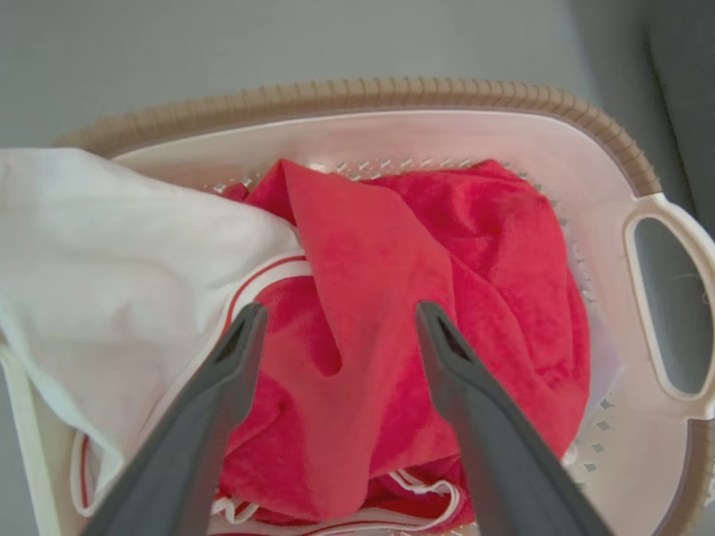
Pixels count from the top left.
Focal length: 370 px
(1) Please tell me the depth of the clothing at column 377, row 298 as seen from the camera. Use a full sentence.
Solution: From the viewpoint of this photo, the clothing at column 377, row 298 is 5.9 inches away.
(2) What depth would a depth sensor at the camera report for the white cloth at column 94, row 261? Use a full sentence.
Solution: The white cloth at column 94, row 261 is at a depth of 5.0 inches.
(3) What distance separates the basket at column 682, row 298 from the camera? Use a full sentence.
Solution: The basket at column 682, row 298 lies at roughly 16.0 inches from the camera.
(4) need distance the spot at pixel column 560, row 397 to the white cloth at column 94, row 261
Use a full sentence.
Solution: The spot at pixel column 560, row 397 and the white cloth at column 94, row 261 sit about 8.3 inches from each other.
(5) Is the spot at pixel column 708, row 158 more remote from the camera than the spot at pixel column 535, row 378? Answer yes or no.
Solution: yes
(6) For this image, determine the depth of the spot at pixel column 560, row 397. Use a full sentence.
Solution: The image puts the spot at pixel column 560, row 397 at a depth of 6.9 inches.
(7) In the actual world, the basket at column 682, row 298 is how far from the clothing at column 377, row 298? Use a full sentence.
Solution: The distance separating the basket at column 682, row 298 and the clothing at column 377, row 298 is roughly 17.0 inches.
(8) Depth to the spot at pixel column 642, row 313, please. Use a full sentence.
Solution: The spot at pixel column 642, row 313 sits 7.8 inches from the camera.
